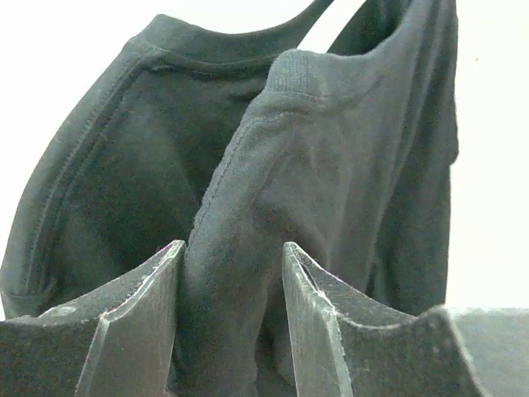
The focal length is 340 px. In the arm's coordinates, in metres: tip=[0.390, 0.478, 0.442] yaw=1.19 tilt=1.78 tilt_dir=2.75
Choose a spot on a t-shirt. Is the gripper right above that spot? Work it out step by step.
T-shirt: pixel (237, 145)
Spot straight below the gripper: (233, 251)
Offset right in the image ≈ 0.006 m
Offset up in the image ≈ 0.013 m
Image right, in the arm's axes = (cos(yaw), sin(yaw)) = (cos(1.19), sin(1.19)) = (0.372, 0.928)
Image up, in the arm's axes = (-sin(yaw), cos(yaw)) = (-0.928, 0.372)
Move = offset right × image right + offset up × image up = 0.006 × (0.372, 0.928) + 0.013 × (-0.928, 0.372) = (-0.010, 0.010) m
New position = tip + move = (0.390, 0.478) + (-0.010, 0.010) = (0.380, 0.488) m
Length of the move = √((-0.010)² + 0.010²) = 0.014 m
Lined up (within 0.02 m)? 0.014 < 0.02, so yes
